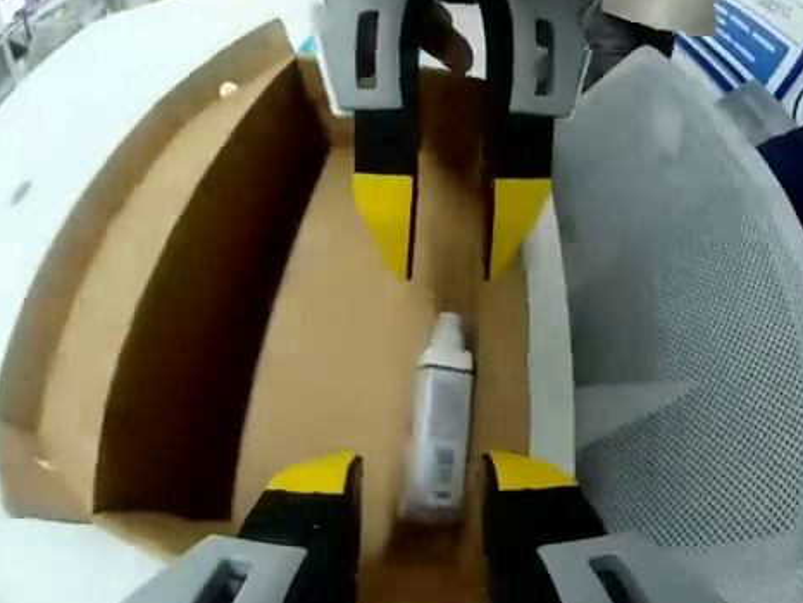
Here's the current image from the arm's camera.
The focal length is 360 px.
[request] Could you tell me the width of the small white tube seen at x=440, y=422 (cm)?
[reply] 2.7 centimetres, roughly.
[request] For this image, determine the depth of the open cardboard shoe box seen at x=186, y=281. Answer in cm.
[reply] The open cardboard shoe box seen at x=186, y=281 sits about 14.5 centimetres away.
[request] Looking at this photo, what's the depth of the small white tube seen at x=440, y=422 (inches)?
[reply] Depth: 6.6 inches.
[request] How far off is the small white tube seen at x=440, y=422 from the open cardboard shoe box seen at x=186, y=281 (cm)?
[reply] approx 13.9 centimetres
